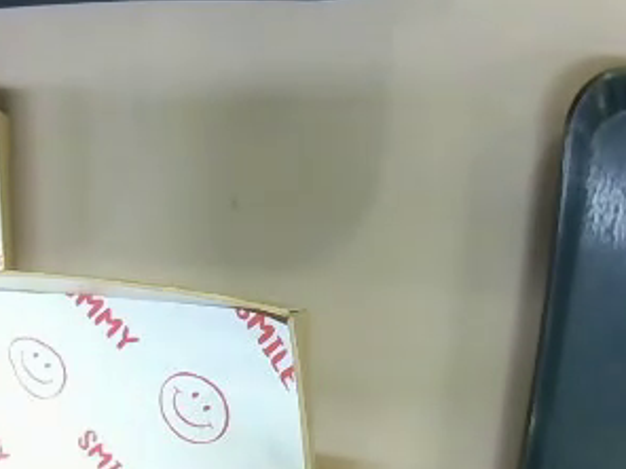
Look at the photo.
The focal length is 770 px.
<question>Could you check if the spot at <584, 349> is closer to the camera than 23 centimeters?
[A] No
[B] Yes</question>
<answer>A</answer>
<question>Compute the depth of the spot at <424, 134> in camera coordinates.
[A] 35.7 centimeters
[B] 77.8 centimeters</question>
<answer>A</answer>
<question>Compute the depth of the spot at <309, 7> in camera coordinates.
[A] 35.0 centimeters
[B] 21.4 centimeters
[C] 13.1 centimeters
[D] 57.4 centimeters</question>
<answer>A</answer>
